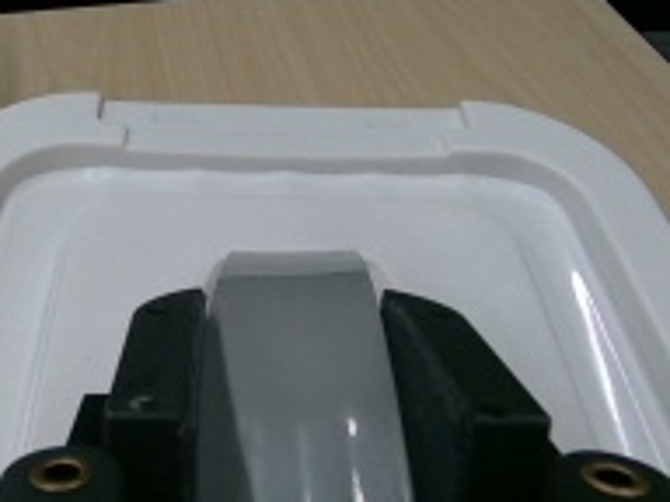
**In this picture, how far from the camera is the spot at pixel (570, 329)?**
Approximately 171 millimetres.

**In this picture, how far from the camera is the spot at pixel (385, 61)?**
Approximately 485 millimetres.

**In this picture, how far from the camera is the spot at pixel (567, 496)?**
Approximately 71 millimetres.

